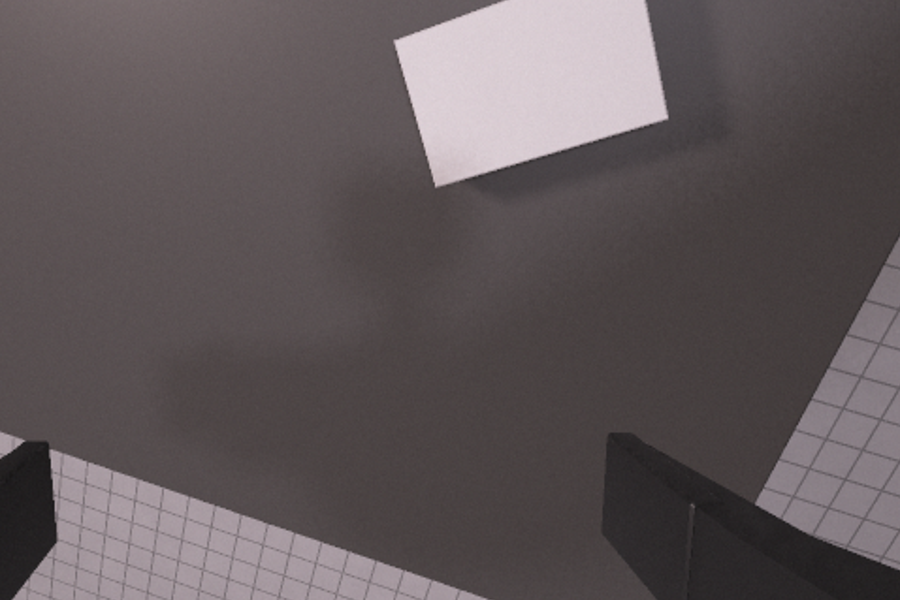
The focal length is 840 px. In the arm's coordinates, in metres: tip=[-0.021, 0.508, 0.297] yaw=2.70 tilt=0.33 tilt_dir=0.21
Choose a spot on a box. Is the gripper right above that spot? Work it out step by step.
Box: pixel (535, 74)
Going straight down, the gripper lands at: (481, 184)
Error right in the picture ≈ 0.024 m
Error up in the picture ≈ 0.057 m
Picture right, in the arm's axes = (cos(yaw), sin(yaw)) = (cos(2.70), sin(2.70)) = (-0.904, 0.427)
Picture up, in the arm's axes = (-sin(yaw), cos(yaw)) = (-0.427, -0.904)
Move = error right × picture right + error up × picture up = 0.024 × (-0.904, 0.427) + 0.057 × (-0.427, -0.904) = (-0.046, -0.041) m
Goal = tip + move = (-0.021, 0.508) + (-0.046, -0.041) = (-0.067, 0.467) m
Distance to move = √((-0.046)² + (-0.041)²) = 0.062 m
Lined up (within 0.02 m)? 0.062 ≥ 0.02, so no
